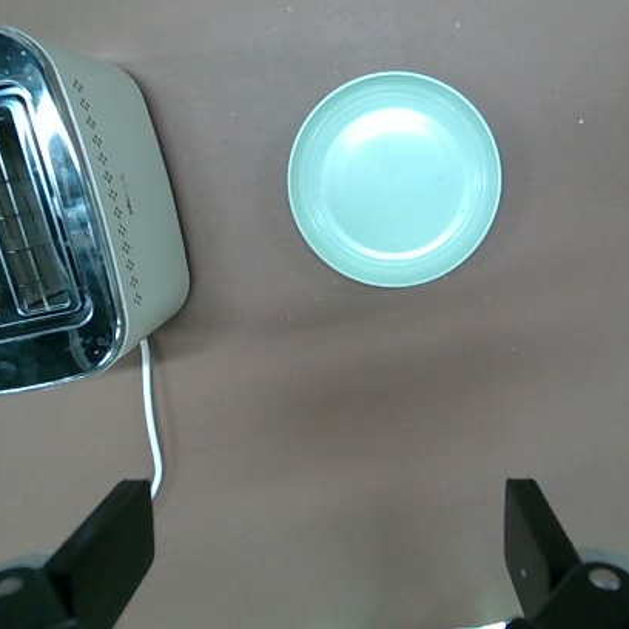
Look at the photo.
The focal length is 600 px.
(1) In a straight line, how far is the blue plate at (396, 162) from the fingertips?
Solution: approximately 43.7 centimeters
(2) If I want the fingers aimed exactly at the toaster at (40, 127), how do I shift them without going forward?
Solution: left: 20.7 centimeters / up: 13.3 centimeters
